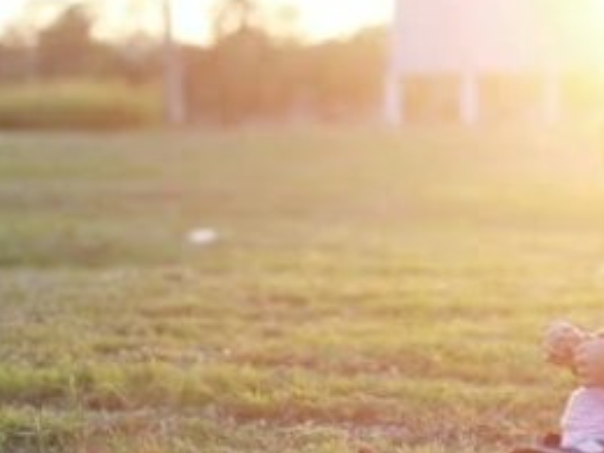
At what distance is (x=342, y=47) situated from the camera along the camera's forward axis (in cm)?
3272

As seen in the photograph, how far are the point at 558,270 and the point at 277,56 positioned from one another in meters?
24.3

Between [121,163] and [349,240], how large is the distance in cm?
871

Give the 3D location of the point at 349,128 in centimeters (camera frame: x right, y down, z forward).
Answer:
(82, -167, 2474)

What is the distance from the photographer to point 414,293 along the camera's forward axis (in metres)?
6.83

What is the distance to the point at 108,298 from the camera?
654cm

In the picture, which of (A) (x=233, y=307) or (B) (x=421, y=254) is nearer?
(A) (x=233, y=307)

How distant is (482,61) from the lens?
29055mm

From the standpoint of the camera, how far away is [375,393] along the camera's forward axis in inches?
172

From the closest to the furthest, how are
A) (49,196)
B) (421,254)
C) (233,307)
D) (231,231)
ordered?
(233,307)
(421,254)
(231,231)
(49,196)

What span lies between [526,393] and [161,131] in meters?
21.8

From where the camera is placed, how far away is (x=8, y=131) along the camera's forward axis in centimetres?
2782

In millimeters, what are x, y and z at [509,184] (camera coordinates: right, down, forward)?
(2401, -484, 16550)

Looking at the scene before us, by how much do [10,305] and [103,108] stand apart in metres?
23.1

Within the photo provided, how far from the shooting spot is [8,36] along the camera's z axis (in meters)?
43.4

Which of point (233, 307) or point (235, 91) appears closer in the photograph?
point (233, 307)

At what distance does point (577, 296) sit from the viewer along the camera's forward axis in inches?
268

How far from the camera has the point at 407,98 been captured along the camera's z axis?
103ft

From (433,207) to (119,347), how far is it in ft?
28.1

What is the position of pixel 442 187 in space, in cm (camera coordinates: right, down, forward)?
(156, -44, 1592)

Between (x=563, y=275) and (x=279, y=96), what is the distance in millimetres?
24293

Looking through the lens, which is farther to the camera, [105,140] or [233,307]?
[105,140]

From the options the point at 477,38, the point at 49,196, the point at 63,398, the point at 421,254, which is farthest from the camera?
the point at 477,38
